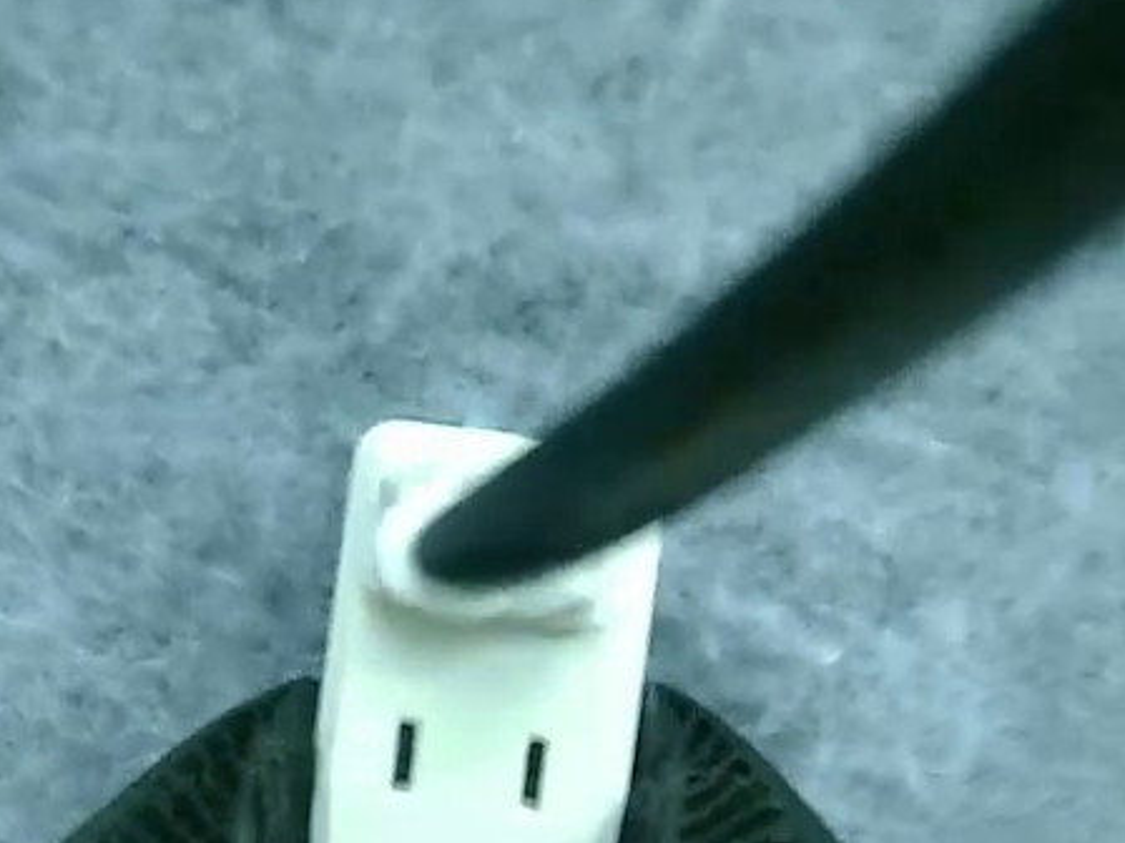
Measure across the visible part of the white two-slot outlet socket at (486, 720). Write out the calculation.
Real size: about 2.9 cm
Endpoints: (323, 699), (634, 740)
Apparent size = sqrt((634 - 323)^2 + (740 - 699)^2) = 314 px
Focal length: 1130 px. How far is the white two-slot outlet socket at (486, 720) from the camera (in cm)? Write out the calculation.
Depth = focal length * real size / apparent size = 1130 * 2.9 / 314 = 10.4 cm
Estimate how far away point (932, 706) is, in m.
0.117
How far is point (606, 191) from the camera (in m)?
0.121
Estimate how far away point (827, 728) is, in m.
0.118
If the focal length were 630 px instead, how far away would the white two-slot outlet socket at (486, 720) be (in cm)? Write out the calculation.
Depth = focal length * real size / apparent size = 630 * 2.9 / 314 = 5.8 cm
